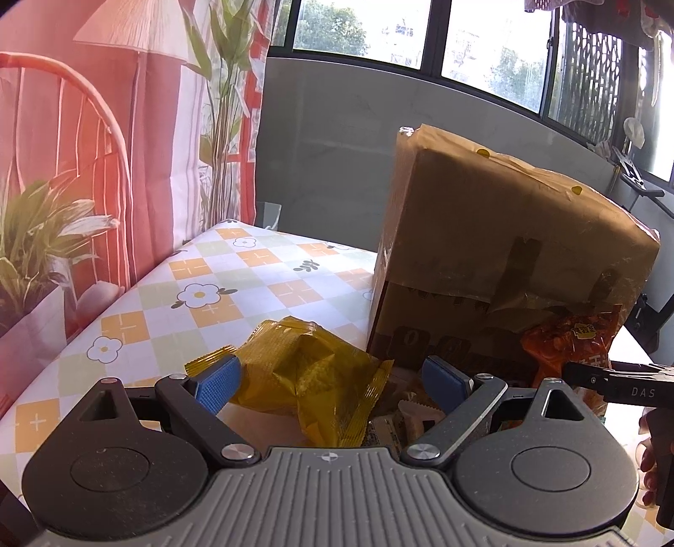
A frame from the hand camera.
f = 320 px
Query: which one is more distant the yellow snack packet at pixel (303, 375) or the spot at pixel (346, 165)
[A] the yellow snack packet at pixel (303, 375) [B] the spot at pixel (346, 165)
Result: B
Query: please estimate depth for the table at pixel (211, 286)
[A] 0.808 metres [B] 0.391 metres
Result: B
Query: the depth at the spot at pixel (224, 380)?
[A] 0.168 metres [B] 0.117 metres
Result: B
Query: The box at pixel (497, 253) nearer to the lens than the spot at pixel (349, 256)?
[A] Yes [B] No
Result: A
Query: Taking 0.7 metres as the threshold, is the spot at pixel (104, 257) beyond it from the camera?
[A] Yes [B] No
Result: B
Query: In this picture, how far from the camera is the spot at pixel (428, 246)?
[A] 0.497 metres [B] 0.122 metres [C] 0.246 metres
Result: C
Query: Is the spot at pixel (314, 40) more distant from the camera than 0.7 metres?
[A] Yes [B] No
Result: A
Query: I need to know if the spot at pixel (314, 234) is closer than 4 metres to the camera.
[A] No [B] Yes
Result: B
